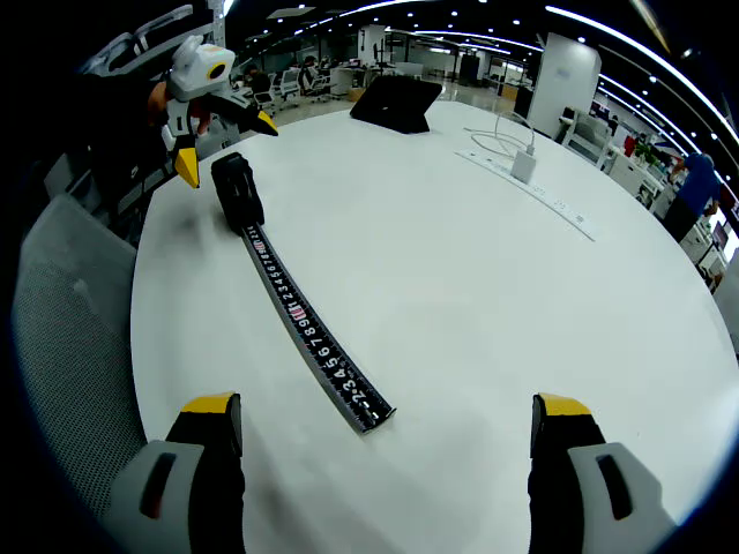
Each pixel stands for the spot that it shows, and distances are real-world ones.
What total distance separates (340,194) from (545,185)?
15.27 inches

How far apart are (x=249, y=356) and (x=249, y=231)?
145 mm

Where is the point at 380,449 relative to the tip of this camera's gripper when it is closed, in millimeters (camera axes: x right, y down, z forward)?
(-3, 47, 10)

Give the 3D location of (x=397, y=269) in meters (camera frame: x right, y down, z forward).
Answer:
(0.018, -0.013, 0.227)

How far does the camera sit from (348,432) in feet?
0.465

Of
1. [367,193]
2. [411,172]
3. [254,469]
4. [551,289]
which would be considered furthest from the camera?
[411,172]

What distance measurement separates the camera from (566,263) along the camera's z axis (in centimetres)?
24.1

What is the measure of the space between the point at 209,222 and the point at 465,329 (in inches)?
13.64

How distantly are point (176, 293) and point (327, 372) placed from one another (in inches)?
8.06

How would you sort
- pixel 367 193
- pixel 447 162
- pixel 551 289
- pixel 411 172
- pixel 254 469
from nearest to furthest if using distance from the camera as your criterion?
1. pixel 254 469
2. pixel 551 289
3. pixel 367 193
4. pixel 411 172
5. pixel 447 162

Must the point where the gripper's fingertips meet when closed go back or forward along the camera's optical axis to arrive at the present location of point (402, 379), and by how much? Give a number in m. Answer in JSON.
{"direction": "forward", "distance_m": 0.041}

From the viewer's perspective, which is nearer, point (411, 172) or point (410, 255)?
point (410, 255)

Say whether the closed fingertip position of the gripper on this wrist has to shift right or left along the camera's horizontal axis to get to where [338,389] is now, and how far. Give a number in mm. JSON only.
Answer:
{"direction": "left", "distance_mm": 29}

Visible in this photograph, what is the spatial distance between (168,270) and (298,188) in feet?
0.702

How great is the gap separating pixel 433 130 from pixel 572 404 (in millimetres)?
599

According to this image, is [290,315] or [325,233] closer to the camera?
[290,315]

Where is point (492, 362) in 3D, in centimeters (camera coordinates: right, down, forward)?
(9.0, 6.2, 17.2)

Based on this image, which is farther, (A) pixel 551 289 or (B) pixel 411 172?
(B) pixel 411 172

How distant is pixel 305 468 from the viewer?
12.4cm

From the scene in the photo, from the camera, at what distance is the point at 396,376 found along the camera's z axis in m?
0.167

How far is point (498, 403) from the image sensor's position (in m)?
0.151

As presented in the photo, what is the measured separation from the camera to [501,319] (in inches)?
7.70

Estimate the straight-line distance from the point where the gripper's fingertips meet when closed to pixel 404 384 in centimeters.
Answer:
4.2

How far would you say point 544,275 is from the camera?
0.228 m

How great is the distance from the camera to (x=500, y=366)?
0.557 feet

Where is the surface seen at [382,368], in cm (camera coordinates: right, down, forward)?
(0.3, 6.2, 17.1)

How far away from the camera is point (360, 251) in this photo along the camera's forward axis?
0.241 metres
